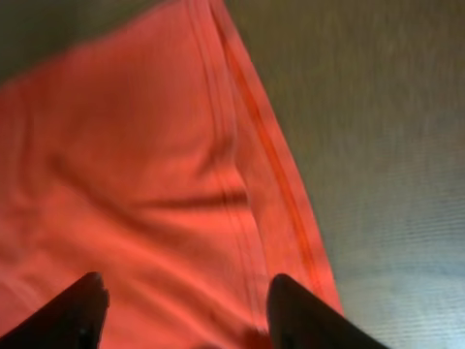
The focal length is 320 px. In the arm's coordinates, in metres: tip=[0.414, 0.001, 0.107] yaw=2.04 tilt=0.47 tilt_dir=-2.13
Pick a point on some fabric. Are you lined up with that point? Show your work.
Fabric: at (109, 170)
Going straight down, the gripper lands at: (231, 221)
Gap right in the picture: about -0.089 m
Gap up in the picture: about 0.033 m
Picture right, in the arm's axes = (cos(yaw), sin(yaw)) = (cos(2.04), sin(2.04)) = (-0.452, 0.892)
Picture up, in the arm's axes = (-sin(yaw), cos(yaw)) = (-0.892, -0.452)
Move = gap right * picture right + gap up * picture up = -0.089 * (-0.452, 0.892) + 0.033 * (-0.892, -0.452) = (0.011, -0.094) m
Target = tip + move = (0.414, 0.001) + (0.011, -0.094) = (0.425, -0.093) m
Distance to move = sqrt(0.011^2 + (-0.094)^2) = 0.095 m
Lined up (within 0.02 m)? 0.095 >= 0.02, so no
